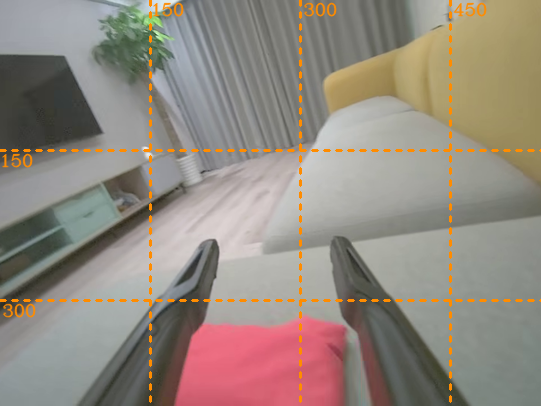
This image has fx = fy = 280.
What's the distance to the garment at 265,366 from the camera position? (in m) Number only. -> 0.20
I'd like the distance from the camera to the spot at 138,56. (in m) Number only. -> 3.10
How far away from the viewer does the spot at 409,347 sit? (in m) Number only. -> 0.06
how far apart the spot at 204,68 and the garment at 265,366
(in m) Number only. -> 4.11
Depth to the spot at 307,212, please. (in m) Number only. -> 0.62
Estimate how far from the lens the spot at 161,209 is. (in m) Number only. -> 2.88
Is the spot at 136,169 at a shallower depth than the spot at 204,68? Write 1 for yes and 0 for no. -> 1
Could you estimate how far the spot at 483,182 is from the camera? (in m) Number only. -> 0.50
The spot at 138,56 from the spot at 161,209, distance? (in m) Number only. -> 1.69
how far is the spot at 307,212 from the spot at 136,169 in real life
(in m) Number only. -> 2.52
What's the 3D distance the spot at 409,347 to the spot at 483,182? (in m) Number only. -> 0.58
